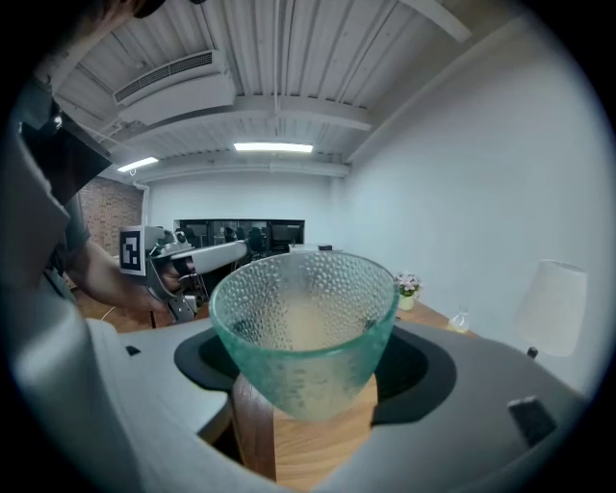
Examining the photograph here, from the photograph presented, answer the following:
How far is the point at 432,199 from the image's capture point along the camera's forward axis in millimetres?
1053

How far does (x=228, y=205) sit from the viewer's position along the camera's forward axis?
3.19m

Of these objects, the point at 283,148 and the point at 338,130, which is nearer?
the point at 283,148

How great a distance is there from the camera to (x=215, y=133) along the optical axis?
200.5cm

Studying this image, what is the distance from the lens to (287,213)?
341.6 centimetres

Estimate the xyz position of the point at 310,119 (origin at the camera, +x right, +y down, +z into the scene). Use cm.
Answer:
(3.1, -161.7, 157.9)

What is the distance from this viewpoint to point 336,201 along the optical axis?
3182mm

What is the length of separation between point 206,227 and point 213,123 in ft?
8.15

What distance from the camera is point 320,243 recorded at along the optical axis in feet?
11.79

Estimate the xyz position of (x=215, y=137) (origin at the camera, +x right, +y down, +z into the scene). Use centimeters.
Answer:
(-176.4, -200.5, 212.1)

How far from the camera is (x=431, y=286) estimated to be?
1.08 metres

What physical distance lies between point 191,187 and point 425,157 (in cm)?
453.4

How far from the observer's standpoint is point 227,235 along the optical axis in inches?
96.64

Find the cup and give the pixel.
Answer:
[306,327]

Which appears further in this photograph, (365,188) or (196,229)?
(196,229)

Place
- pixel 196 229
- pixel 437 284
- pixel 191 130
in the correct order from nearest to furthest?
pixel 437 284
pixel 191 130
pixel 196 229

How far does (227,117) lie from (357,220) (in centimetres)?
253.6

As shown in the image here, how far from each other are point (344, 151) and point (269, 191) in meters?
1.91
